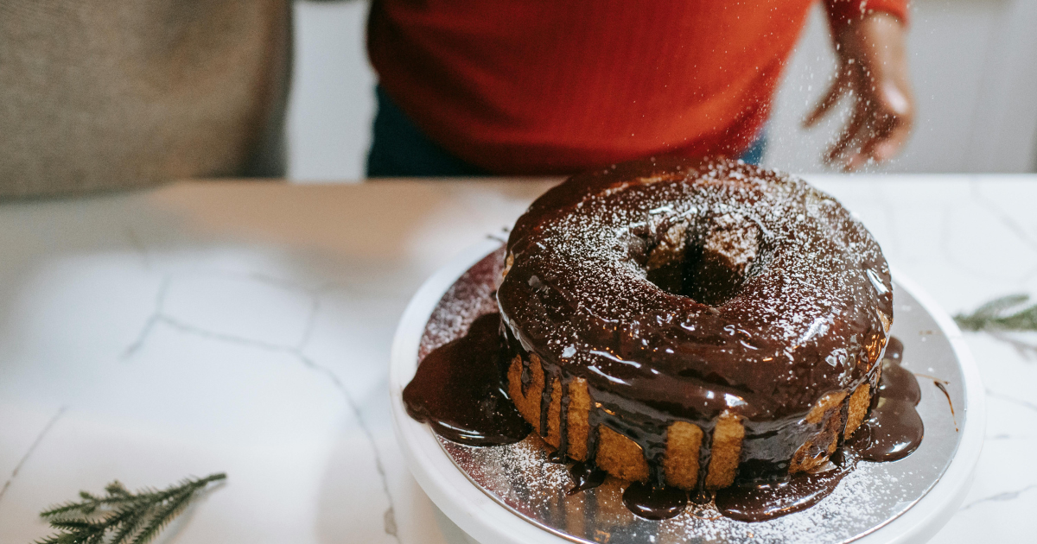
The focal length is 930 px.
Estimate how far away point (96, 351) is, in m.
0.757
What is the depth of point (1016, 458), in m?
0.664
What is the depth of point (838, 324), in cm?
55.1
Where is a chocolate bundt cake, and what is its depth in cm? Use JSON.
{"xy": [693, 320], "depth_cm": 55.0}
